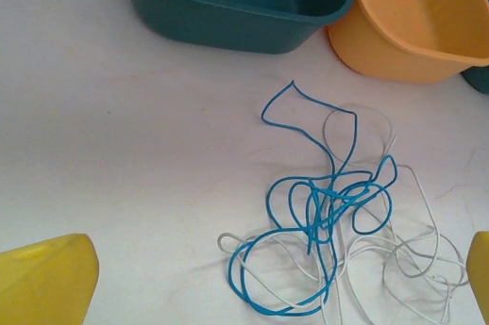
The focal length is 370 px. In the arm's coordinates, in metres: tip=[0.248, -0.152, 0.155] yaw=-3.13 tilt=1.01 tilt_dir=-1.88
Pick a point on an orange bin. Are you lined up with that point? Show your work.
Orange bin: pixel (416, 2)
Where the gripper would land if it went straight down: (170, 282)
Offset right in the image ≈ 0.232 m
Offset up in the image ≈ 0.290 m
Image right, in the arm's axes = (cos(yaw), sin(yaw)) = (cos(-3.13), sin(-3.13)) = (-1.000, -0.012)
Image up, in the arm's axes = (-sin(yaw), cos(yaw)) = (0.012, -1.000)
Move = offset right * image right + offset up * image up = 0.232 * (-1.000, -0.012) + 0.290 * (0.012, -1.000) = (-0.229, -0.293) m
Target = tip + move = (0.248, -0.152) + (-0.229, -0.293) = (0.019, -0.445) m
Distance to move = sqrt((-0.229)^2 + (-0.293)^2) = 0.372 m
Lined up (within 0.02 m)? 0.372 >= 0.02, so no
